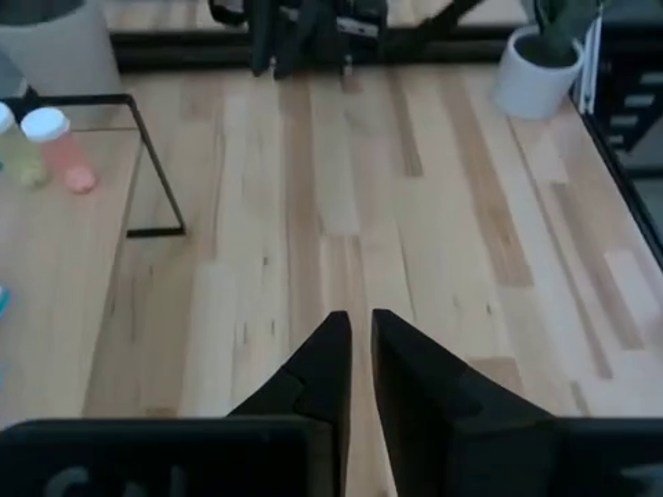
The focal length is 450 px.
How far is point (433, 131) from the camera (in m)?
0.589
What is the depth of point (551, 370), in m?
0.419
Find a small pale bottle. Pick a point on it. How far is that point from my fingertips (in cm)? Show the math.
Where the fingertips would meet: pixel (359, 331), depth ≈ 11.0 cm
Small pale bottle: pixel (44, 123), depth ≈ 29.1 cm
Forward = object depth - fingertip depth = 29.1 - 11.0 = 18.1 cm
Right of the fingertips ≈ -18.9 cm
Down from the fingertips ≈ -10.5 cm
Distance = √(forward² + right² + down²) = √(18.1² + (-18.9)² + (-10.5)²) = 28.2 cm
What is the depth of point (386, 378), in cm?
8.8
